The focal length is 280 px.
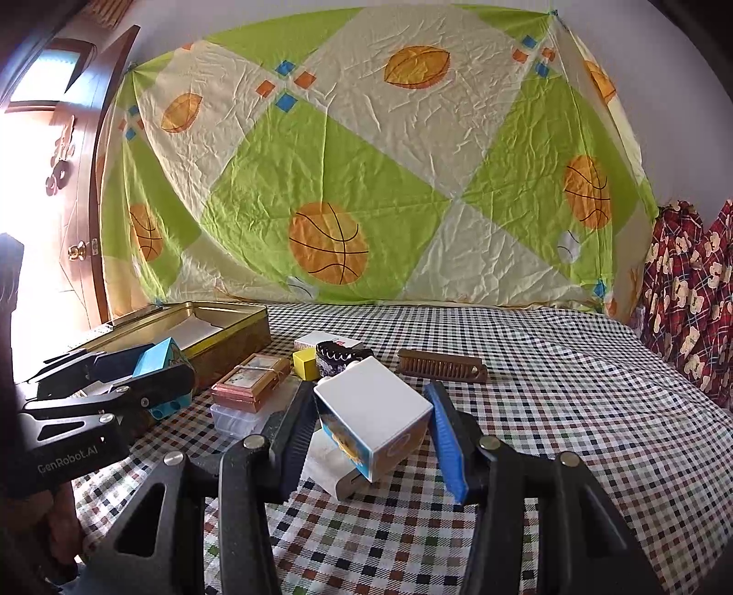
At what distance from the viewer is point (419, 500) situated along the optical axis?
0.466 feet

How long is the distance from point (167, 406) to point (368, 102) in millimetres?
553

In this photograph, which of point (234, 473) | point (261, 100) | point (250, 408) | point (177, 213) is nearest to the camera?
point (234, 473)

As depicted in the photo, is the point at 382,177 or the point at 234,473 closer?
the point at 234,473

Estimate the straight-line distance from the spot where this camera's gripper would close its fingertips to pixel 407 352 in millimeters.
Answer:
174

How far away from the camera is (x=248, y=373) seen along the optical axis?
0.712ft

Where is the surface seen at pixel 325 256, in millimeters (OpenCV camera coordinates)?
(-83, -109, 513)

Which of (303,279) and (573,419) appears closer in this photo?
(573,419)

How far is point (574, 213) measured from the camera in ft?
1.396

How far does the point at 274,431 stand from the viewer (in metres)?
0.080

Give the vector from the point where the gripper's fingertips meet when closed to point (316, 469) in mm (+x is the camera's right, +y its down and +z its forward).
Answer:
(-33, 57, 21)

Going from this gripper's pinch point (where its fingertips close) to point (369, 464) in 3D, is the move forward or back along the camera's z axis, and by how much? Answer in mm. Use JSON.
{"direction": "back", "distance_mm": 37}

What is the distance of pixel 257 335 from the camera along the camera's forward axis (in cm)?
35.8

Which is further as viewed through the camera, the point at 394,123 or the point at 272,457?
the point at 394,123

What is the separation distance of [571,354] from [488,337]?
12.9cm

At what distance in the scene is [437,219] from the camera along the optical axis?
0.473 meters

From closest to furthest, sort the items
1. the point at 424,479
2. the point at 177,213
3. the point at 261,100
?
the point at 424,479 → the point at 261,100 → the point at 177,213

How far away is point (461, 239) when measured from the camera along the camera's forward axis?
0.478 meters

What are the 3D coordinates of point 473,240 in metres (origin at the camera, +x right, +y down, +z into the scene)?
(0.189, -0.137, 0.476)

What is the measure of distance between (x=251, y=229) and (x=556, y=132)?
2.163 ft

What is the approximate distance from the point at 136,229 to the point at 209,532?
0.755 meters

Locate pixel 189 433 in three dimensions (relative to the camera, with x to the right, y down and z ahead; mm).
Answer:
(-154, 101, 190)

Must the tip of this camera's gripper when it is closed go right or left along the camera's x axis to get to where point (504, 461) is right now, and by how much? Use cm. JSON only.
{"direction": "right", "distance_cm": 3.5}

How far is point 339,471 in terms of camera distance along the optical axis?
5.75 inches

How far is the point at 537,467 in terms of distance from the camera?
0.063 metres

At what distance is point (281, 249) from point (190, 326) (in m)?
0.227

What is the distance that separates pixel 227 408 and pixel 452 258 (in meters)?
0.435
